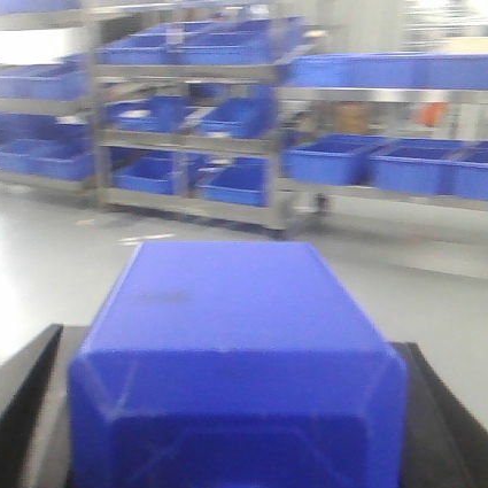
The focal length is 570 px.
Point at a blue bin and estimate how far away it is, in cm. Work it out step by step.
Pixel: (246, 412)
Opposite edges: (69, 396), (404, 396)
Span in the image = 404 - 69 = 335 px
True span ≈ 4.7 cm
Distance = focal length × true span / span in the image = 570 × 4.7 / 335 = 8.0 cm
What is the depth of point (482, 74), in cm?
247.0
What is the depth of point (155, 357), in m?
0.079
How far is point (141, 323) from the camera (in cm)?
8.8
